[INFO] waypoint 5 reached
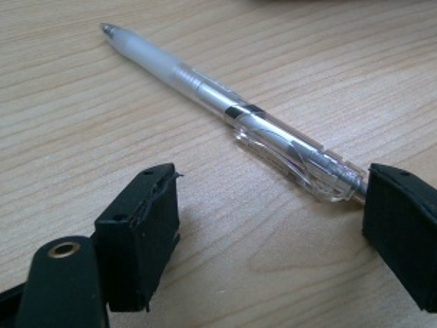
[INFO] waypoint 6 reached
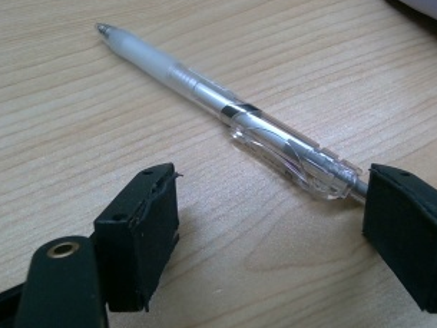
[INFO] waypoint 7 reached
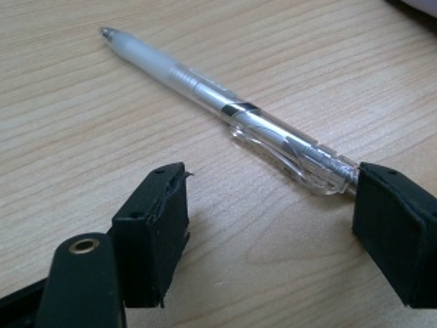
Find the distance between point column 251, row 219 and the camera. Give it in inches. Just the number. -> 4.3
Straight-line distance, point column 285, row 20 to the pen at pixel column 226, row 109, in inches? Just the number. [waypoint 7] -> 2.9
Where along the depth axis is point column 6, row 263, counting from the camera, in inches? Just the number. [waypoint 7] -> 4.3
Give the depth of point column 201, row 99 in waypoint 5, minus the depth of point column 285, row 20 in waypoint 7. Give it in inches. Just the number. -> -1.3
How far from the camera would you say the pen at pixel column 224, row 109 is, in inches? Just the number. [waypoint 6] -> 4.9
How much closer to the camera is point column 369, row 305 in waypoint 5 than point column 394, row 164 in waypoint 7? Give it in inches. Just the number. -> 1.0
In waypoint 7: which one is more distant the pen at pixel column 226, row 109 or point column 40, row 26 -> point column 40, row 26
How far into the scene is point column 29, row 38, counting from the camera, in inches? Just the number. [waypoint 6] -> 6.5
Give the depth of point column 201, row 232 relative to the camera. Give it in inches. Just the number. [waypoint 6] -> 4.2
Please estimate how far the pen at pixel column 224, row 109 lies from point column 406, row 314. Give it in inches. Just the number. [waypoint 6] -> 3.7
